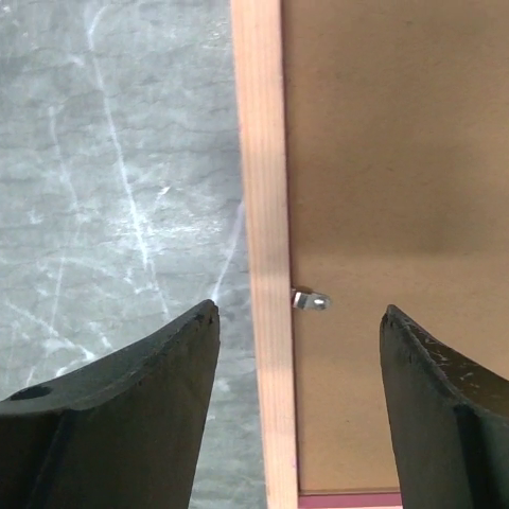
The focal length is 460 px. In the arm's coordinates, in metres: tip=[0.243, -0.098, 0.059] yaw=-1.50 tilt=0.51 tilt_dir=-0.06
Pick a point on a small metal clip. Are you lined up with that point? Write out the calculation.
Small metal clip: pixel (311, 301)
Going straight down, the gripper lands at: (296, 253)
Offset right in the image ≈ 0.006 m
Offset up in the image ≈ -0.025 m
Image right, in the arm's axes = (cos(yaw), sin(yaw)) = (cos(-1.50), sin(-1.50)) = (0.071, -0.997)
Image up, in the arm's axes = (-sin(yaw), cos(yaw)) = (0.997, 0.071)
Move = offset right * image right + offset up * image up = 0.006 * (0.071, -0.997) + (-0.025) * (0.997, 0.071) = (-0.024, -0.008) m
New position = tip + move = (0.243, -0.098) + (-0.024, -0.008) = (0.219, -0.106) m
Length of the move = sqrt((-0.024)^2 + (-0.008)^2) = 0.025 m
Lined up (within 0.02 m)? 0.025 >= 0.02, so no
